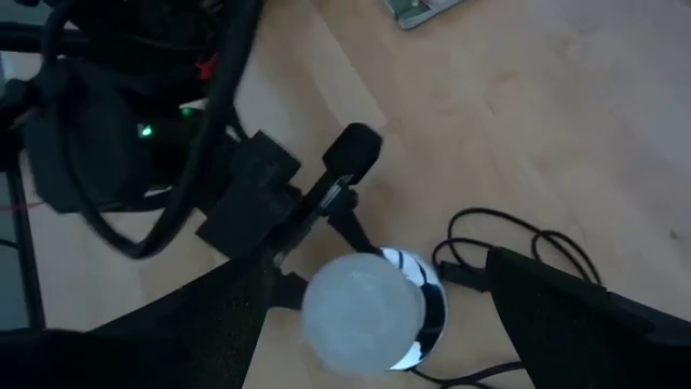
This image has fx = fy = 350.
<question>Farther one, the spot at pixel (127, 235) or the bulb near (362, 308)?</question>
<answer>spot at pixel (127, 235)</answer>
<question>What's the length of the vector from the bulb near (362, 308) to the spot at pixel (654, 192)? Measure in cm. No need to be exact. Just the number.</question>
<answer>27</answer>
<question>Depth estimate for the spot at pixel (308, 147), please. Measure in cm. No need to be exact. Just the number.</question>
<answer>36</answer>
